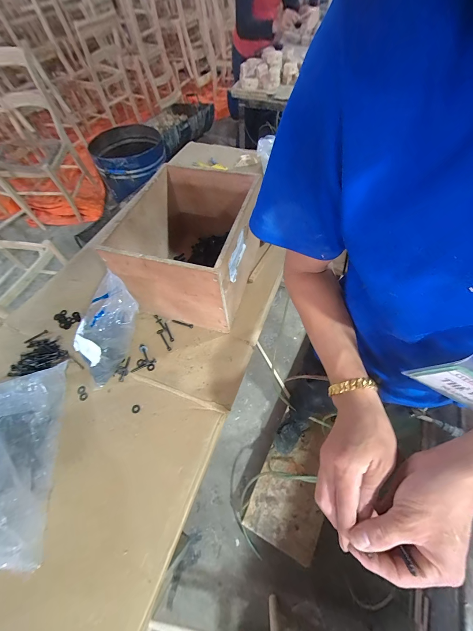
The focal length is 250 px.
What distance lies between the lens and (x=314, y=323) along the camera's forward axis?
1.092 feet

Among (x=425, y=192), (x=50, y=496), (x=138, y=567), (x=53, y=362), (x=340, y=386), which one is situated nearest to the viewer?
(x=425, y=192)

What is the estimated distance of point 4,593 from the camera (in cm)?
39.8

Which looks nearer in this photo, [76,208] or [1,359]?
[1,359]

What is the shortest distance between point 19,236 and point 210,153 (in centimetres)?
210.8

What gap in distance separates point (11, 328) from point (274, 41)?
6.467 feet

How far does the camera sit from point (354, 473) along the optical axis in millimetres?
234

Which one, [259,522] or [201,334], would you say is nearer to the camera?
[201,334]

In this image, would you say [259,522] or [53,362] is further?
[259,522]

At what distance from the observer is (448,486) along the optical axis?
0.683 feet

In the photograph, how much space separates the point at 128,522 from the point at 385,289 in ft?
1.871

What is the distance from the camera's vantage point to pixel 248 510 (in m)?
1.011

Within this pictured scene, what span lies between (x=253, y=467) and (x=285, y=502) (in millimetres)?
231

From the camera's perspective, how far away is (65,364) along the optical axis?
598 mm

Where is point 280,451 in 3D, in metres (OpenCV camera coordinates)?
(0.193, 0.603, 1.081)

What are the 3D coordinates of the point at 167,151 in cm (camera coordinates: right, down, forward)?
(-62.1, -147.1, 224.2)

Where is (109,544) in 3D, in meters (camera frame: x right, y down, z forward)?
(-0.223, 0.403, 0.433)

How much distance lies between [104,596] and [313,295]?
58.7 cm

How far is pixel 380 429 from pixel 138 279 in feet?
1.691

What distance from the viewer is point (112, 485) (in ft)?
1.599

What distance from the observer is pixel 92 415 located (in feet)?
1.832

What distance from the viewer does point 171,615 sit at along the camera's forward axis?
0.918 m

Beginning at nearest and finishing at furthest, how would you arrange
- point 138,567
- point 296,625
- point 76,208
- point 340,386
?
point 340,386 < point 138,567 < point 296,625 < point 76,208
